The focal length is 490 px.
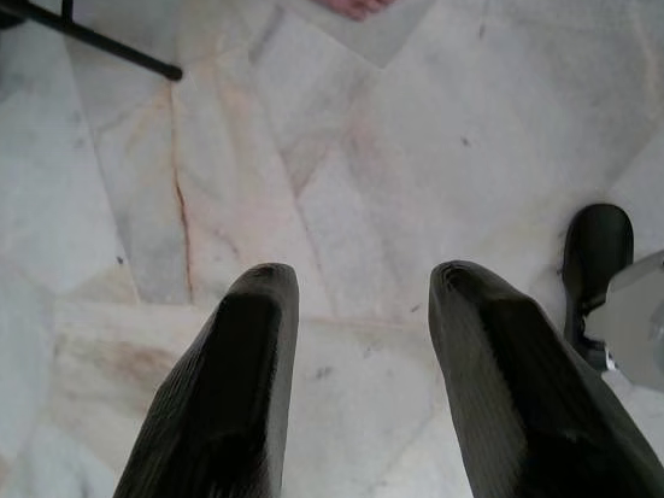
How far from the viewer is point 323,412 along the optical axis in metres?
0.687

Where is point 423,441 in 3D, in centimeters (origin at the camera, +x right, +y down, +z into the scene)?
(12.1, 25.5, 64.6)

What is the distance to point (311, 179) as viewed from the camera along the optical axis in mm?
701

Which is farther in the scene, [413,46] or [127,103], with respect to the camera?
[127,103]

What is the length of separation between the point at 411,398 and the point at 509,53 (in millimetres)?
471

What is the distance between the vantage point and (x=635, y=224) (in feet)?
1.925

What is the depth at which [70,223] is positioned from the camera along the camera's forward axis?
0.849 m

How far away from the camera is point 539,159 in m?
0.614

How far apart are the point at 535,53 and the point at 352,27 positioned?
25.3 cm

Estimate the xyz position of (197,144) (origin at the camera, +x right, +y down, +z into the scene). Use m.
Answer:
(-0.214, -0.167, 0.769)

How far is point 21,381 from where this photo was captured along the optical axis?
866 mm

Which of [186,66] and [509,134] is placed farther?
[186,66]

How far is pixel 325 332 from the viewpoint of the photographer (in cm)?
68.9

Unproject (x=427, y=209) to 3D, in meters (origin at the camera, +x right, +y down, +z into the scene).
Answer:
(0.127, -0.054, 0.652)

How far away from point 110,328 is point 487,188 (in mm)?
634

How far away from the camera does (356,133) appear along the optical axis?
26.93 inches

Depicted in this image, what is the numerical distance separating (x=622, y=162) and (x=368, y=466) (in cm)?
51.0

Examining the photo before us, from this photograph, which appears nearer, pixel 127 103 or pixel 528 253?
pixel 528 253

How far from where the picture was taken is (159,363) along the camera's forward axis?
2.532 feet

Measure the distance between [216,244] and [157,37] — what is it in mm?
373

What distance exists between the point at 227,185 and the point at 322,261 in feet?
0.636
